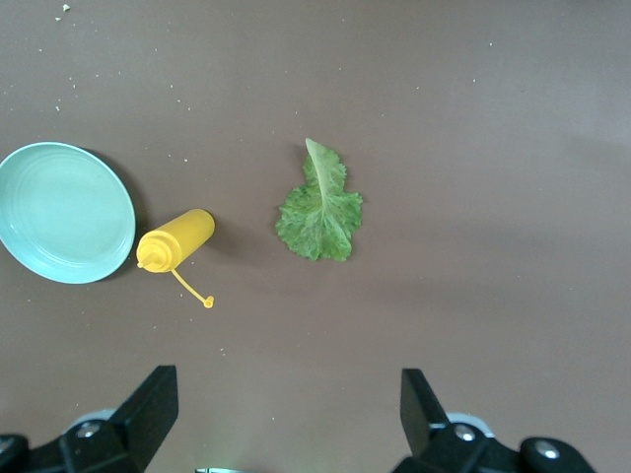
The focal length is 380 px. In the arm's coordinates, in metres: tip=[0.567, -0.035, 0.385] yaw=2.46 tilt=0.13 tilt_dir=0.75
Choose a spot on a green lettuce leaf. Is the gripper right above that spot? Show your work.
Green lettuce leaf: at (321, 207)
Going straight down, the gripper lands at: (312, 216)
Offset right in the image ≈ 0.013 m
Offset up in the image ≈ 0.012 m
Image right, in the arm's axes = (cos(yaw), sin(yaw)) = (cos(2.46), sin(2.46)) = (-0.777, 0.630)
Image up, in the arm's axes = (-sin(yaw), cos(yaw)) = (-0.630, -0.777)
Move = offset right × image right + offset up × image up = 0.013 × (-0.777, 0.630) + 0.012 × (-0.630, -0.777) = (-0.018, -0.001) m
New position = tip + move = (0.567, -0.035) + (-0.018, -0.001) = (0.549, -0.036) m
Distance to move = √((-0.018)² + (-0.001)²) = 0.018 m
Lined up (within 0.02 m)? 0.018 < 0.02, so yes
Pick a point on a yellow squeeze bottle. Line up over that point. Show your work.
Yellow squeeze bottle: at (177, 239)
Going straight down, the gripper lands at: (312, 216)
Offset right in the image ≈ -0.144 m
Offset up in the image ≈ -0.005 m
Image right, in the arm's axes = (cos(yaw), sin(yaw)) = (cos(2.46), sin(2.46)) = (-0.777, 0.630)
Image up, in the arm's axes = (-sin(yaw), cos(yaw)) = (-0.630, -0.777)
Move = offset right × image right + offset up × image up = -0.144 × (-0.777, 0.630) + (-0.005) × (-0.630, -0.777) = (0.115, -0.087) m
New position = tip + move = (0.567, -0.035) + (0.115, -0.087) = (0.682, -0.122) m
Distance to move = √(0.115² + (-0.087)²) = 0.144 m
Lined up before moving (within 0.02 m)? 0.144 ≥ 0.02, so no
